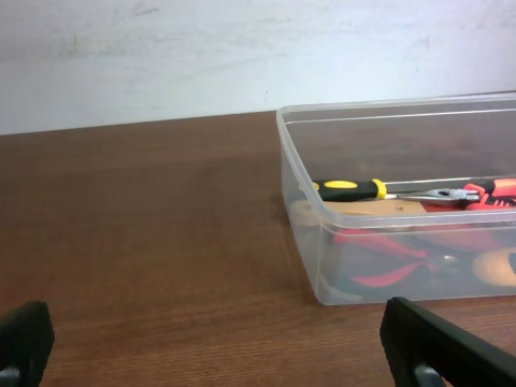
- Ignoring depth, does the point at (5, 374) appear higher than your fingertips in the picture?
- No.
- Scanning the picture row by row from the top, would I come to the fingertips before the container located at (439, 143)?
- No.
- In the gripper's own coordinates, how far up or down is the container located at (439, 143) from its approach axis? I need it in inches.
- The up/down offset of the container located at (439, 143) from the tool axis, in gripper coordinates, is 1.8 inches down.
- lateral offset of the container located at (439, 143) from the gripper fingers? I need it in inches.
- Estimate: 9.5 inches to the right.
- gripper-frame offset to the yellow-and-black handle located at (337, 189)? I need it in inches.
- It's 4.8 inches to the right, 3.3 inches down and 10.2 inches forward in the gripper's frame.
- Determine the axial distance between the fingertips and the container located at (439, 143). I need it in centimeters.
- I'd say 29.8 centimeters.
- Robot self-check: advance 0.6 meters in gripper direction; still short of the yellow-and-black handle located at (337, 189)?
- no
